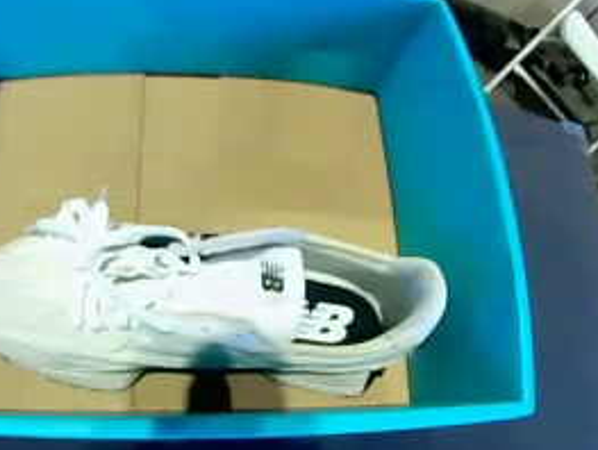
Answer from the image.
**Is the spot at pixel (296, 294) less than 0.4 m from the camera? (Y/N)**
Y

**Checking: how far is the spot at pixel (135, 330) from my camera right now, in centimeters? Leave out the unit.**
23.1

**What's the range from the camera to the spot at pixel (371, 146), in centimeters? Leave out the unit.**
42.7

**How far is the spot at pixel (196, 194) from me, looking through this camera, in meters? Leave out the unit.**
0.365

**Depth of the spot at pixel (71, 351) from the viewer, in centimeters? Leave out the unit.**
23.6

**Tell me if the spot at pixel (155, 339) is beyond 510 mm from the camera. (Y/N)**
N

